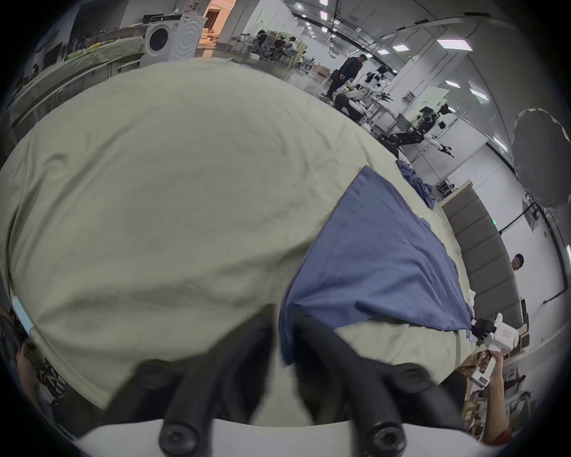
- If I drew a straight line from the surface at (432, 226) to the surface at (404, 350), how long would it be? No need to be exact. Answer in a sentence.
- That's roughly 63 cm.
- What depth does the camera see the spot at (371, 250) at? No need to be exact. Answer in a sentence.
- The camera is 22 cm from the spot at (371, 250).
- What's the 3D distance the surface at (314, 246) to the spot at (371, 250)? No need to be exact. Tell me briefly.
- Close to 9 cm.
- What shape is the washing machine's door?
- Round
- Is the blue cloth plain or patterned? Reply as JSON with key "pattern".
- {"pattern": "plain"}
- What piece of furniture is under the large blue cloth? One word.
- Bed
